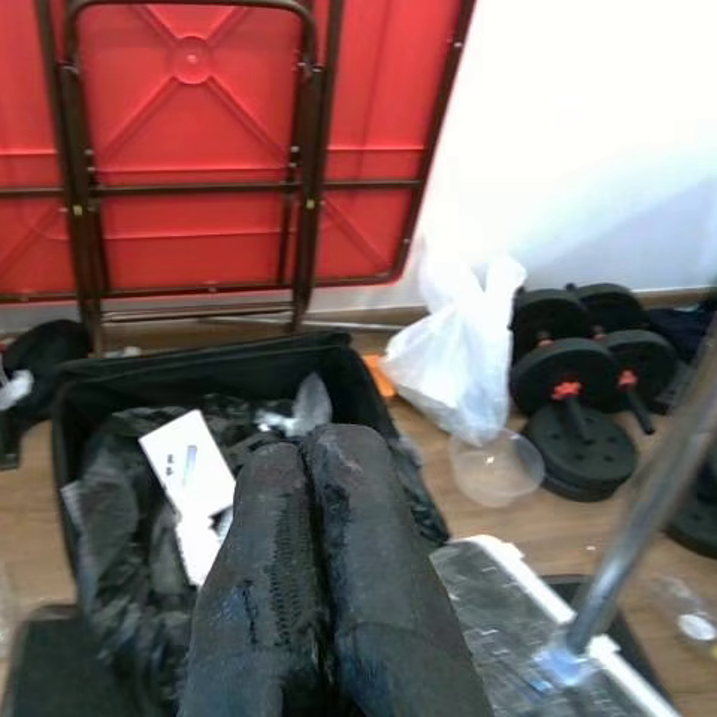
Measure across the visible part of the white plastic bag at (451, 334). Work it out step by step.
Actual span: about 33.5 cm
Endpoints: (440, 426), (460, 260)
Apparent span = sqrt((460 - 440)^2 + (426 - 260)^2) = 167 px
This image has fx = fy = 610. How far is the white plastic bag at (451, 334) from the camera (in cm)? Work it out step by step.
Depth = focal length * actual span / apparent span = 610 * 33.5 / 167 = 122.4 cm
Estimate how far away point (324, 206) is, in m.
1.126
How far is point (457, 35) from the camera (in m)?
0.966
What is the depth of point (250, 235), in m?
1.132
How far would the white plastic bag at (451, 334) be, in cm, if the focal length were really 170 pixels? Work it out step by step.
Depth = focal length * actual span / apparent span = 170 * 33.5 / 167 = 34.1 cm
